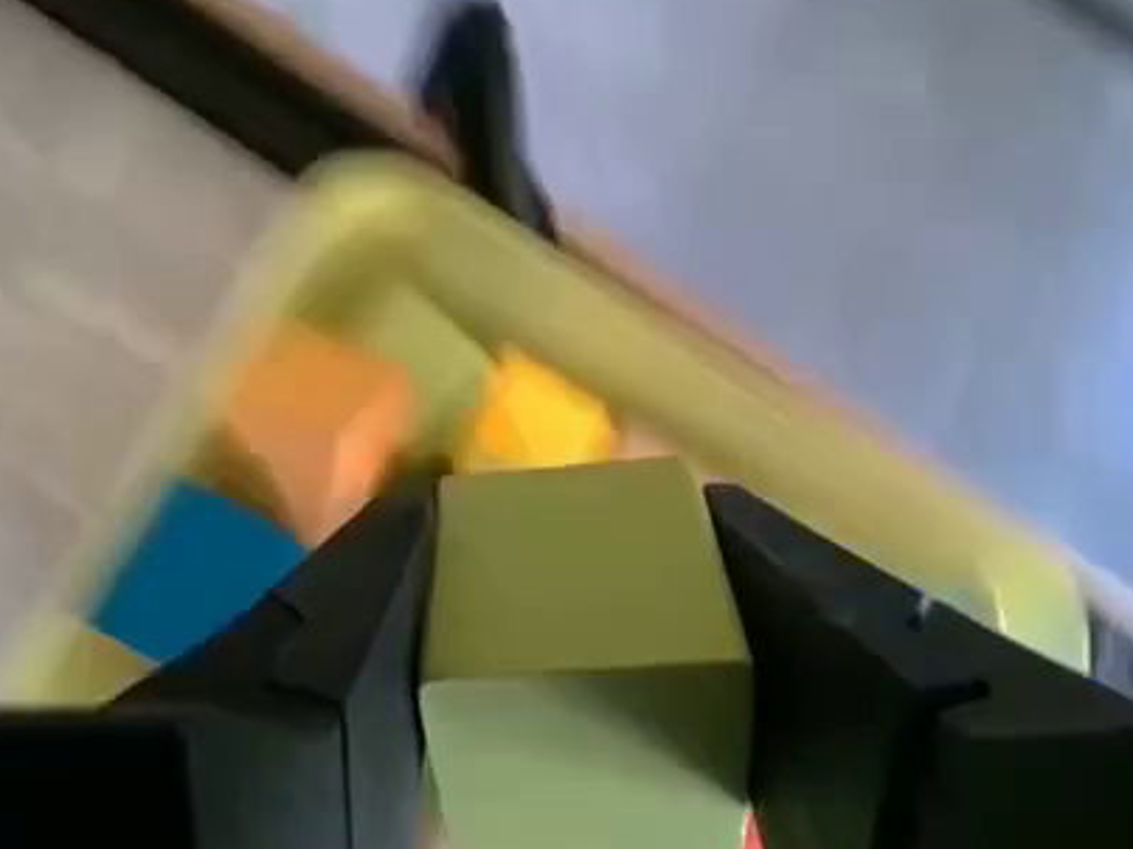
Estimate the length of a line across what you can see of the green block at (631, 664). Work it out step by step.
Actual span ≈ 2.9 cm
Opposite edges: (423, 664), (752, 664)
Span in the image = 752 − 423 = 329 px
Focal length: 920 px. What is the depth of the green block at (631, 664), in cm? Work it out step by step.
Depth = focal length × actual span ÷ span in the image = 920 × 2.9 ÷ 329 = 8.1 cm
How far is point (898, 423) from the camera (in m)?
1.256
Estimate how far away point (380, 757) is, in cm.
7.0
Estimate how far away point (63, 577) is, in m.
0.212
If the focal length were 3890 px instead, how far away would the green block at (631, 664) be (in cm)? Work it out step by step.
Depth = focal length × actual span ÷ span in the image = 3890 × 2.9 ÷ 329 = 34.3 cm
